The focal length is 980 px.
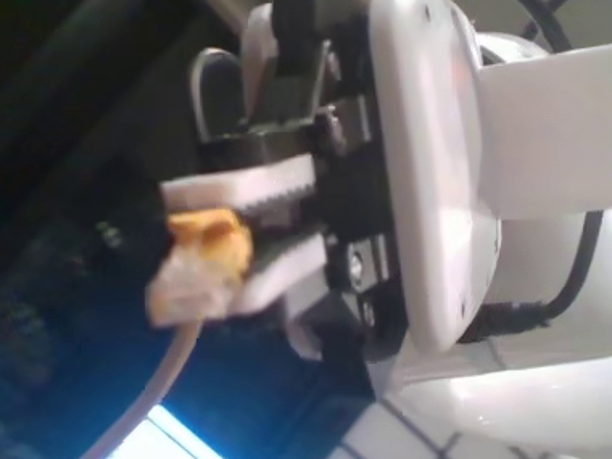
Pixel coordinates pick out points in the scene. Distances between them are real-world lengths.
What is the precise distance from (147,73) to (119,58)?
0.276ft

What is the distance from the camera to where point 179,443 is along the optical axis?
1.93 m

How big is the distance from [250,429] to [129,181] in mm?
790

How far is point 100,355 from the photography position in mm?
2829

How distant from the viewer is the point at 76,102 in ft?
9.04

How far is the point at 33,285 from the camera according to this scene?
2.76m

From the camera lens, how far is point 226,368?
2815 millimetres

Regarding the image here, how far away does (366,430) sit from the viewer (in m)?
2.59

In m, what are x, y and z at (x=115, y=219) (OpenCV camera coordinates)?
(-0.547, -0.027, 2.818)

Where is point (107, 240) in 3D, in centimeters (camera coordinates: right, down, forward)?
(-57.0, 3.3, 281.6)

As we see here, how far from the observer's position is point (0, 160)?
270.5 cm

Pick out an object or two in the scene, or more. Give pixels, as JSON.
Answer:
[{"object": "plug", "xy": [200, 260]}]

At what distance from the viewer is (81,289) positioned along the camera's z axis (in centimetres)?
280.5

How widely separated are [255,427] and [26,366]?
669 millimetres

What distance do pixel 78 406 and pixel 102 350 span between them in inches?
6.87
